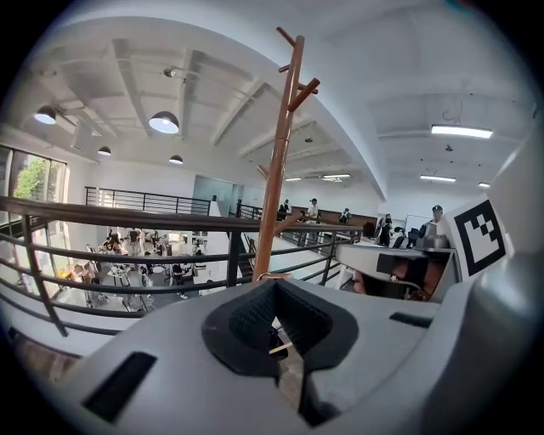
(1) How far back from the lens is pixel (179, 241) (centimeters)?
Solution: around 482.6 cm
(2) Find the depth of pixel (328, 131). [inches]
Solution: around 55.5 in
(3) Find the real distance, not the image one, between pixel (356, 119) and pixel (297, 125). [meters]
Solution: around 2.123 m
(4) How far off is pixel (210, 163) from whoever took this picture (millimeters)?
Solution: around 5236 mm
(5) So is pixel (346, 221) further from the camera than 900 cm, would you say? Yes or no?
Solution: no
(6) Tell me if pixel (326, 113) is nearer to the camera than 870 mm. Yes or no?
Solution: no
